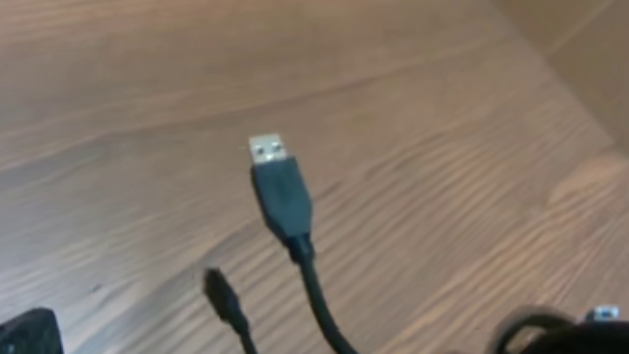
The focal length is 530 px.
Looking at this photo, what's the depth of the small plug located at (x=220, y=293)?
0.342 meters or so.
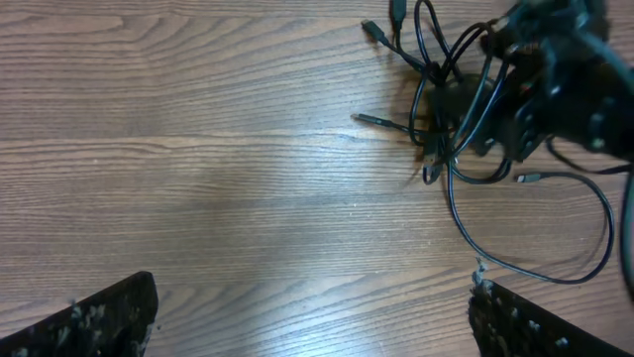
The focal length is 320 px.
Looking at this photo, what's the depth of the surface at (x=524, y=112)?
0.231 meters or so.
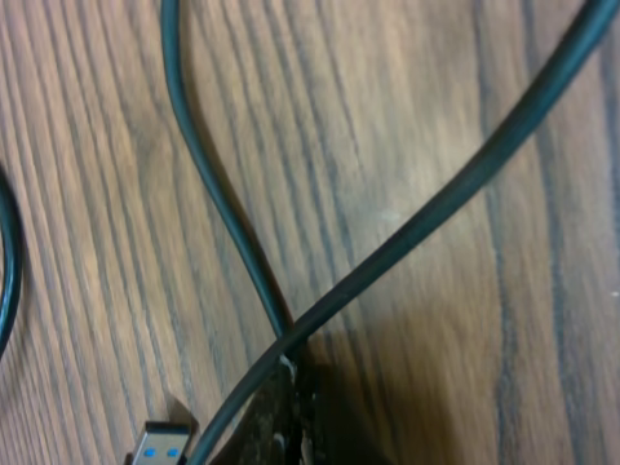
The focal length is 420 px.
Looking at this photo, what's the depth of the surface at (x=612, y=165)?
0.073 meters or so.
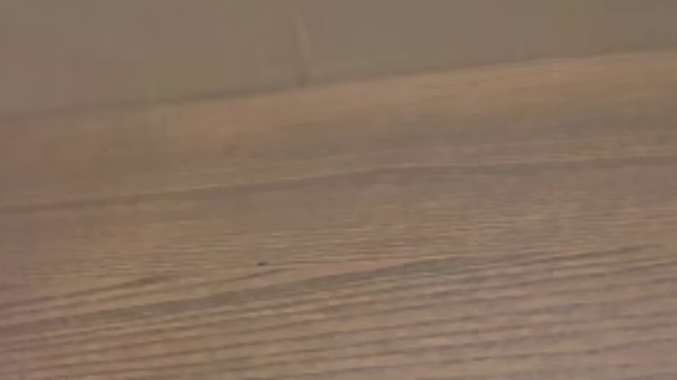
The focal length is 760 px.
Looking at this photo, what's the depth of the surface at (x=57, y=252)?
0.497 meters or so.
